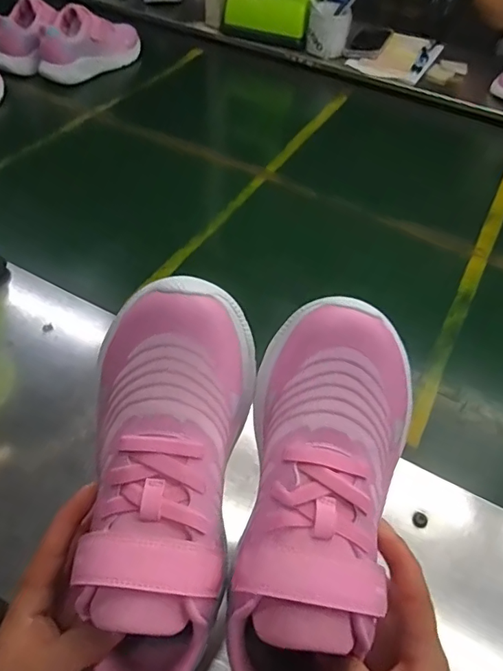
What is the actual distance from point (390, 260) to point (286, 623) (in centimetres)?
57.1

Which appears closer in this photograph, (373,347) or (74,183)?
(373,347)

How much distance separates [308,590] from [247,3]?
3.694 feet

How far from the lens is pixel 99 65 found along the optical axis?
0.95m

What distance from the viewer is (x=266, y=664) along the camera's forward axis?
1.013ft

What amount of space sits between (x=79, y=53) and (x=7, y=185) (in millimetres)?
334

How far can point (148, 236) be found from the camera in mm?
1033

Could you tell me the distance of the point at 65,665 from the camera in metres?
0.26

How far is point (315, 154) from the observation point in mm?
1078

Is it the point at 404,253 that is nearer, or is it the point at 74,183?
the point at 404,253

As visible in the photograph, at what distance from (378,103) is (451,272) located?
51.6cm

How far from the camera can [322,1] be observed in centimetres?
100.5

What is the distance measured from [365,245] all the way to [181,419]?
0.55m

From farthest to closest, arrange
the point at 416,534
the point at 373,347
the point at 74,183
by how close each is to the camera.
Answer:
the point at 74,183 → the point at 416,534 → the point at 373,347

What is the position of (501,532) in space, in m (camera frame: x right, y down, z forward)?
(0.209, 0.165, 0.415)

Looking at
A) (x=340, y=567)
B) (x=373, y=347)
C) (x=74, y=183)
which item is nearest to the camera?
(x=340, y=567)

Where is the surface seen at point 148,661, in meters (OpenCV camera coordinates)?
(-0.064, 0.201, 0.305)

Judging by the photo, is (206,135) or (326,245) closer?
(326,245)

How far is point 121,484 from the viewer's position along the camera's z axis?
258mm

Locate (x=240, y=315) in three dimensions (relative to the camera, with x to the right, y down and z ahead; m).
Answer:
(-0.007, -0.011, 0.286)

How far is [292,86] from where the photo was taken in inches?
45.60

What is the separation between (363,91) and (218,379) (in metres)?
0.92

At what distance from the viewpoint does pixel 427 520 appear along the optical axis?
422 millimetres
